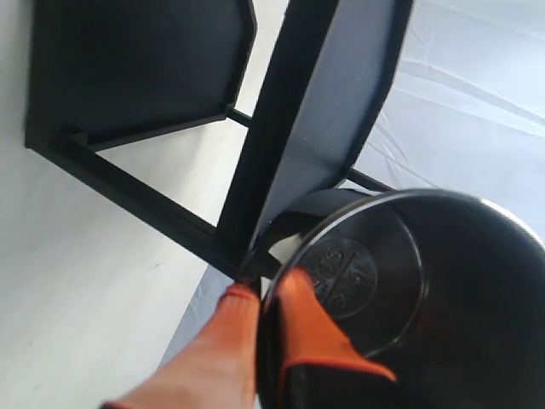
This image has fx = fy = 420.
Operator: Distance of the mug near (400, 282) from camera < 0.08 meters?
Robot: No
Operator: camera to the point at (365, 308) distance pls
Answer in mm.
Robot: 163 millimeters
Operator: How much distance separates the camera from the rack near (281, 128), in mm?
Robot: 206 millimeters
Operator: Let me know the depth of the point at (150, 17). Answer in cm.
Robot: 32.1 centimeters
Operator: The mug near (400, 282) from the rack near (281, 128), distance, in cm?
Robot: 9.1 centimeters
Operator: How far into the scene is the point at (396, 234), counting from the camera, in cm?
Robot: 15.5 centimeters
